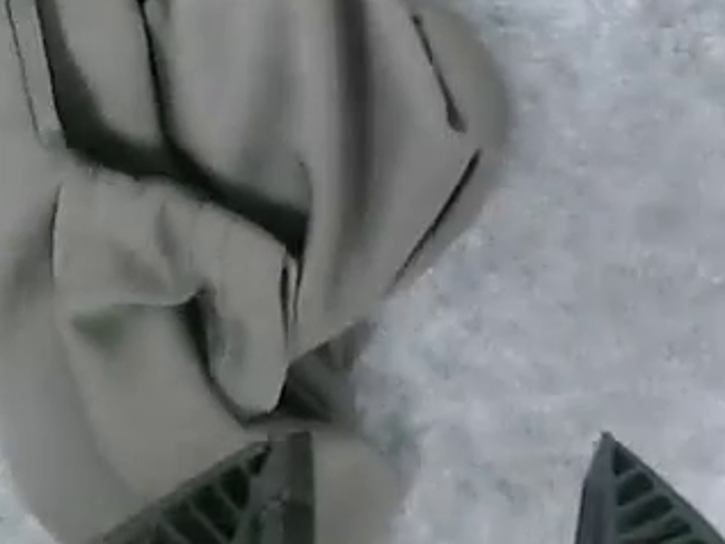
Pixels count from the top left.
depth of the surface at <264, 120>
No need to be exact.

Approximately 8 inches

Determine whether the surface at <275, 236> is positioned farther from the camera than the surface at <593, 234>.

No

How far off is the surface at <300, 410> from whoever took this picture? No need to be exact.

Approximately 9 inches

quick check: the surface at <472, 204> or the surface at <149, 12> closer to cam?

The surface at <149, 12>

